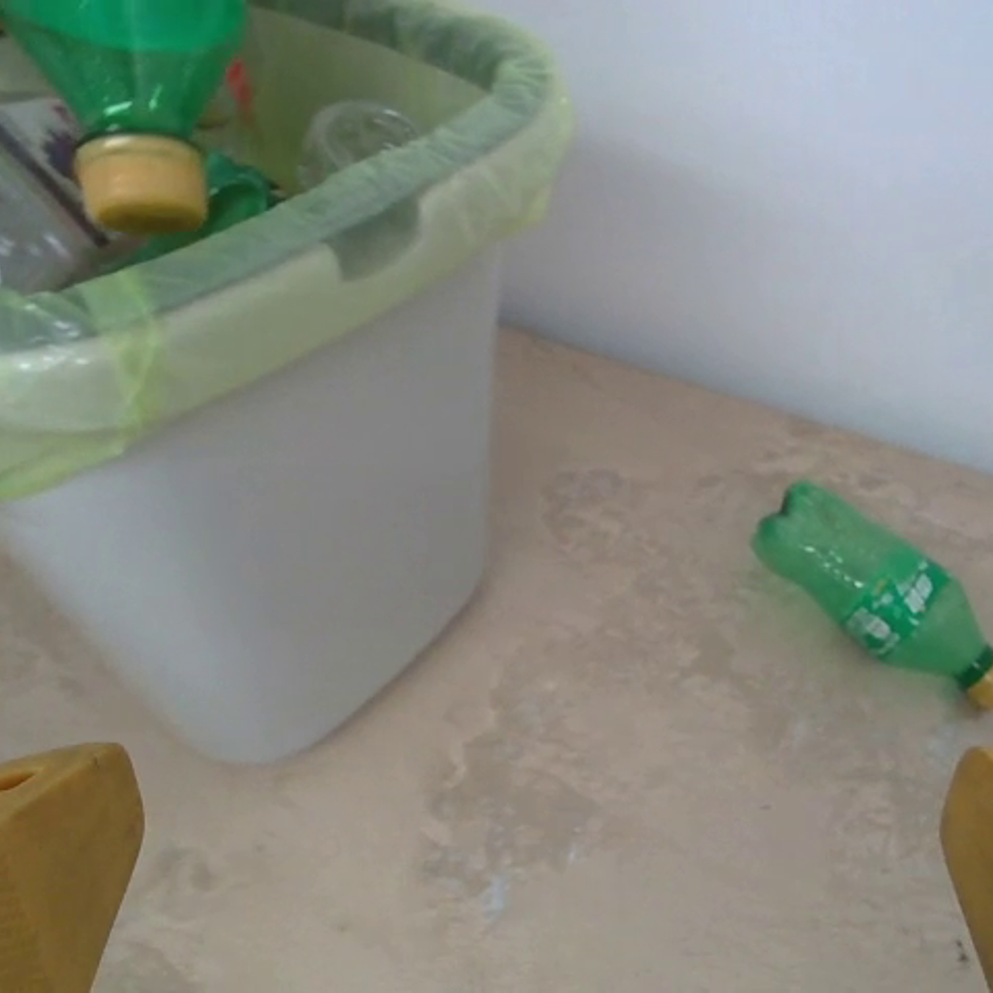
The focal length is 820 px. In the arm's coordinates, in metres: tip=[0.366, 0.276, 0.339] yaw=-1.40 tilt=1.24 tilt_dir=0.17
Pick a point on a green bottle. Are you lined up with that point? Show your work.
Green bottle: at (123, 58)
Spot straight below the gripper: below the image
Gap right in the image ≈ -0.115 m
Gap up in the image ≈ 0.194 m
Image right, in the arm's axes = (cos(yaw), sin(yaw)) = (cos(-1.40), sin(-1.40)) = (0.170, -0.985)
Image up, in the arm's axes = (-sin(yaw), cos(yaw)) = (0.985, 0.170)
Move = gap right × image right + gap up × image up = -0.115 × (0.170, -0.985) + 0.194 × (0.985, 0.170) = (0.172, 0.146) m
Goal = tip + move = (0.366, 0.276) + (0.172, 0.146) = (0.538, 0.422) m
Distance to move = √(0.172² + 0.146²) = 0.226 m
Lined up (within 0.02 m)? 0.226 ≥ 0.02, so no
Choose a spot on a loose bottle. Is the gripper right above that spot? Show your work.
Loose bottle: at (886, 598)
Spot straight below the gripper: below the image
Gap right in the image ≈ 0.190 m
Gap up in the image ≈ 0.228 m
Image right, in the arm's axes = (cos(yaw), sin(yaw)) = (cos(-1.40), sin(-1.40)) = (0.170, -0.985)
Image up, in the arm's axes = (-sin(yaw), cos(yaw)) = (0.985, 0.170)
Move = gap right × image right + gap up × image up = 0.190 × (0.170, -0.985) + 0.228 × (0.985, 0.170) = (0.257, -0.148) m
Goal = tip + move = (0.366, 0.276) + (0.257, -0.148) = (0.623, 0.128) m
Distance to move = √(0.257² + (-0.148)²) = 0.297 m
Lined up (within 0.02 m)? 0.297 ≥ 0.02, so no
